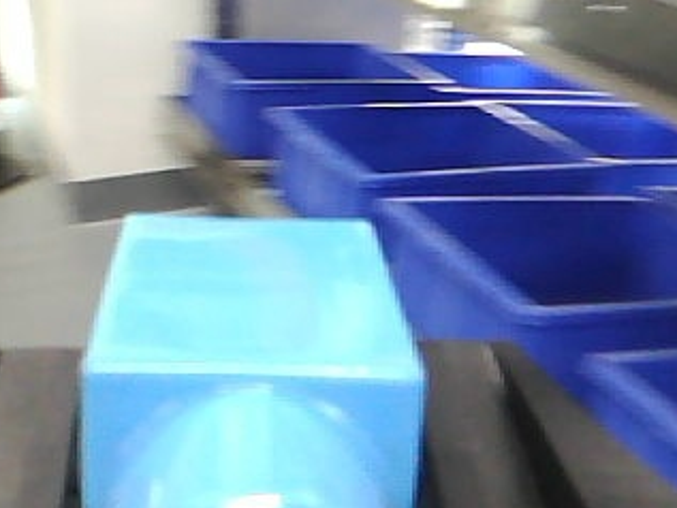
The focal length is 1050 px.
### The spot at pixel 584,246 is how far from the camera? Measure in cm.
168.9cm

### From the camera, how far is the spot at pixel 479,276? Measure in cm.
129.3cm

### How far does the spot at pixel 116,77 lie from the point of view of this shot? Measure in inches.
92.4in

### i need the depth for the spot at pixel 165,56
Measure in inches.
93.3in

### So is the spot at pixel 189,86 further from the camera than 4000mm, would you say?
No

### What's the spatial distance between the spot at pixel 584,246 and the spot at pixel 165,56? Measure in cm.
111.3cm

